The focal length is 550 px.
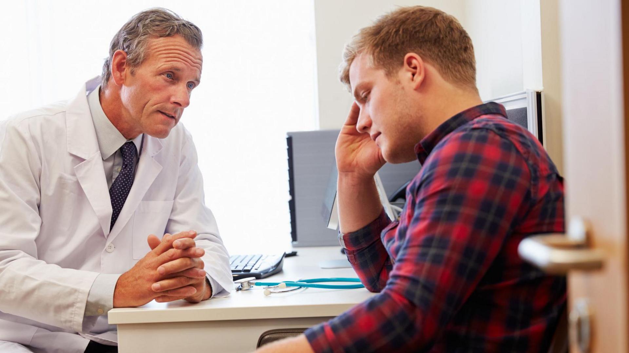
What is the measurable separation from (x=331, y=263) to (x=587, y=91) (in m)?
1.30

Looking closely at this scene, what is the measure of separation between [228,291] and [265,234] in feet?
5.71

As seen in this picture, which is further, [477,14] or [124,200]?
[477,14]

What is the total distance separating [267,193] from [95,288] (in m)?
1.83

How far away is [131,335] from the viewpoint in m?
1.10

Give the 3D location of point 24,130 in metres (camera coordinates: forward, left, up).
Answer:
(1.36, 0.72, 0.11)

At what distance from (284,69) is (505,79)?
1.35m

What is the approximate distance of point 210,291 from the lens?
1.20m

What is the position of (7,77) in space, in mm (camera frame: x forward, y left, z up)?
(2994, 1674, 544)

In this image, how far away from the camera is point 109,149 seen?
4.76 ft

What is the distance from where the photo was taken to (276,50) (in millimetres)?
2941

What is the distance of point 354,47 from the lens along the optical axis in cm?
99

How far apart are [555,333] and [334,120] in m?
2.07

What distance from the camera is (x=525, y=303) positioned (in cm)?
71

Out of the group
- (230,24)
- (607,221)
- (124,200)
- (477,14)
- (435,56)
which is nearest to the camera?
(607,221)

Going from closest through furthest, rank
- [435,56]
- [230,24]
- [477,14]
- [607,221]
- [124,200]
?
1. [607,221]
2. [435,56]
3. [124,200]
4. [477,14]
5. [230,24]

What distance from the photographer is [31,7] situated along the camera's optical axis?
2973 millimetres

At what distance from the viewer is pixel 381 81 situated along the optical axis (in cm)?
92

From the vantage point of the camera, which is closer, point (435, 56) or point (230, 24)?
point (435, 56)

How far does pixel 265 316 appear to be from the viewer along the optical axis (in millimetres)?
1083

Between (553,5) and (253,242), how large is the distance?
204cm

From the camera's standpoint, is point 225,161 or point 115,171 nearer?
point 115,171

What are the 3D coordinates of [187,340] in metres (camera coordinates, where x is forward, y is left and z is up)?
(1.10, 0.26, -0.33)
